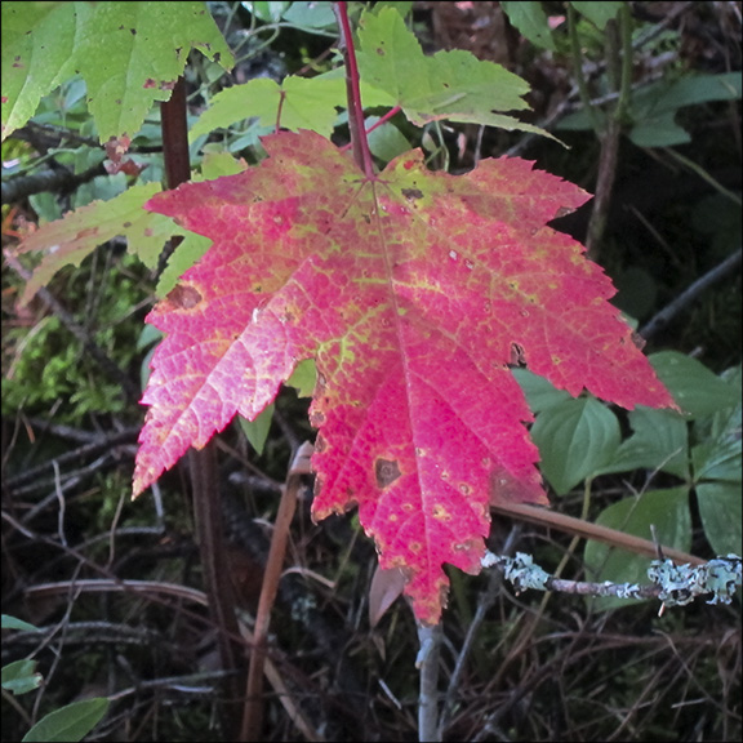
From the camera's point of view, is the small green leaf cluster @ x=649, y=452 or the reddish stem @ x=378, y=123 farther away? The small green leaf cluster.
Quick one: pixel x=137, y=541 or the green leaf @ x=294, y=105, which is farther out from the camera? Pixel x=137, y=541.
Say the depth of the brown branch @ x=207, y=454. 10.1 in.
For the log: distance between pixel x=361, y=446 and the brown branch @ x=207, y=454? 3.0 in.
